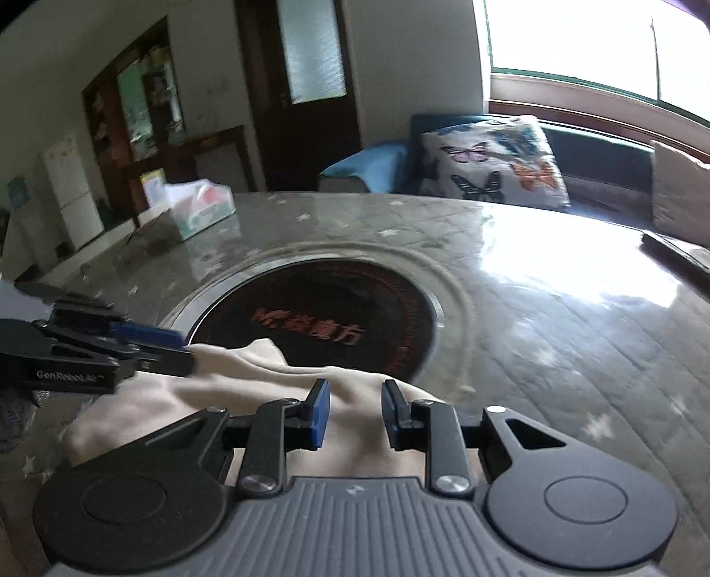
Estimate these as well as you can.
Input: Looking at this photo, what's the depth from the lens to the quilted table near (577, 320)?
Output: That's 24 cm.
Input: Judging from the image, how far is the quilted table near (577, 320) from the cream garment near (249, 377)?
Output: Roughly 27 cm.
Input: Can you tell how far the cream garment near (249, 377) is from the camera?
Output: It's about 19 cm away.
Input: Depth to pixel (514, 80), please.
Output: Close to 165 cm.
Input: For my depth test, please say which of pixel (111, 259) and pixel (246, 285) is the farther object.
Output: Pixel (111, 259), it's more distant.
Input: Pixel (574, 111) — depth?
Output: About 143 cm.
